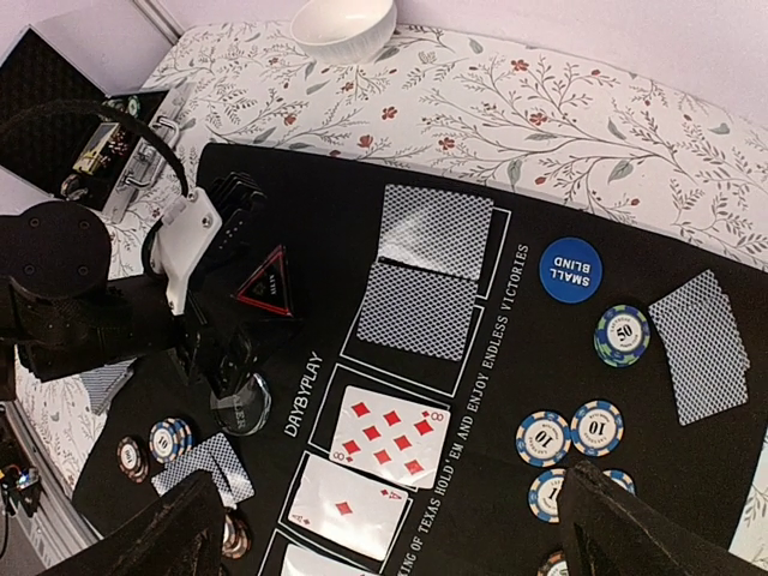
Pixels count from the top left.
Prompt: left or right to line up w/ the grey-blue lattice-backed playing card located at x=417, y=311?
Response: right

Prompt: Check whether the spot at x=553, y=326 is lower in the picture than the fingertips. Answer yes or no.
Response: no

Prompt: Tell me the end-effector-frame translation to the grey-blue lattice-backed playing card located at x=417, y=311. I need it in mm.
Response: right 23 millimeters, then down 65 millimeters, then forward 214 millimeters

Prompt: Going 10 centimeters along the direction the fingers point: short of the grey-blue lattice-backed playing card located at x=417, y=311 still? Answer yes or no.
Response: yes

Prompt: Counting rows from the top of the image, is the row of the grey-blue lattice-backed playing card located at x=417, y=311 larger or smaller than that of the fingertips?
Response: smaller

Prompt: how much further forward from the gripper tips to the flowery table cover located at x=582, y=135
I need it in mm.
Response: 287 millimeters

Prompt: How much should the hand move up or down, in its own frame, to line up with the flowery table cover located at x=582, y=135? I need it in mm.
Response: up 72 millimeters

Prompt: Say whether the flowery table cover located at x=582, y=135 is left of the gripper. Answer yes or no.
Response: no

